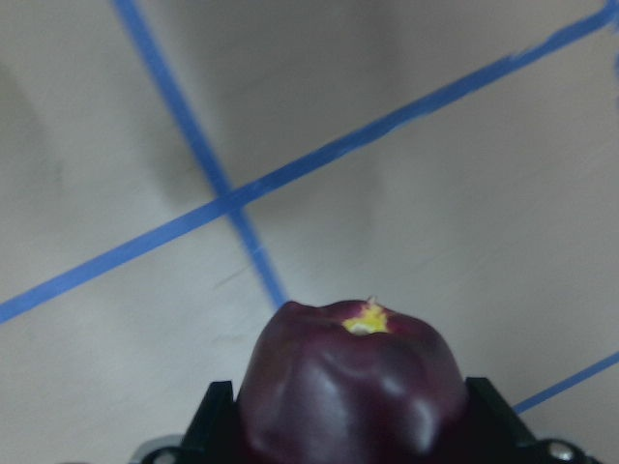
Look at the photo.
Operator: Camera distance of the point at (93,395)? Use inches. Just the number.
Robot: 10.7
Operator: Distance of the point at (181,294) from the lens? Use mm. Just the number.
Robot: 262
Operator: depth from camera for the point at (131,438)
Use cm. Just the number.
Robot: 28.6
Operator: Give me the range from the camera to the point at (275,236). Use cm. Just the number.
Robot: 26.1
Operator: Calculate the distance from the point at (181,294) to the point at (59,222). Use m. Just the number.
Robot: 0.075
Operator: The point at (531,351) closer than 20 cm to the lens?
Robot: No
